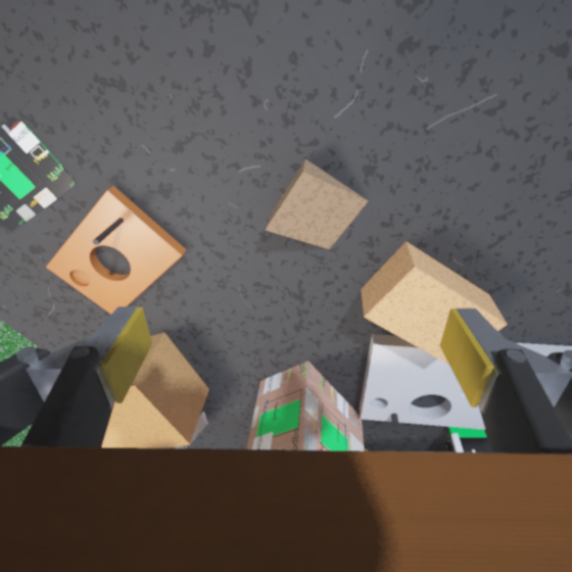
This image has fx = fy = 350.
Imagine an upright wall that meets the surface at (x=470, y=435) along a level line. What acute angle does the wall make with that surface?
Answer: about 0 degrees
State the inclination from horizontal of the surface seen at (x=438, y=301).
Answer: about 0 degrees
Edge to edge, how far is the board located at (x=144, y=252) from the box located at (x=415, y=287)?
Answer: about 14.5 centimeters
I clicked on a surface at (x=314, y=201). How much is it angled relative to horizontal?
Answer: about 27 degrees
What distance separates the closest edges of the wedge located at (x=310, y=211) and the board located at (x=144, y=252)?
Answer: about 7.8 centimeters
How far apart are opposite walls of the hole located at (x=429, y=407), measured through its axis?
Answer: about 4.0 centimeters
